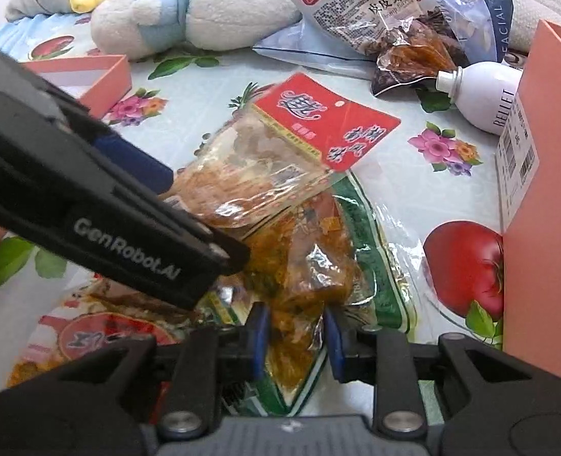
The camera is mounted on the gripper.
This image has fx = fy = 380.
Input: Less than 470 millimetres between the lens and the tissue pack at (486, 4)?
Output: Yes.
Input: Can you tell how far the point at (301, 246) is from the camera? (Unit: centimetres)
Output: Approximately 14.8 centimetres.
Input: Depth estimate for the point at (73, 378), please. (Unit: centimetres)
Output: Approximately 6.8 centimetres.
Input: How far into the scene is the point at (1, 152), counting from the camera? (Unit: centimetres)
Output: Approximately 6.4 centimetres.
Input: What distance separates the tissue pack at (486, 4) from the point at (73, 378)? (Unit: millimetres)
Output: Approximately 382 millimetres.
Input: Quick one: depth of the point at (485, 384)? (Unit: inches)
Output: Approximately 2.4 inches.
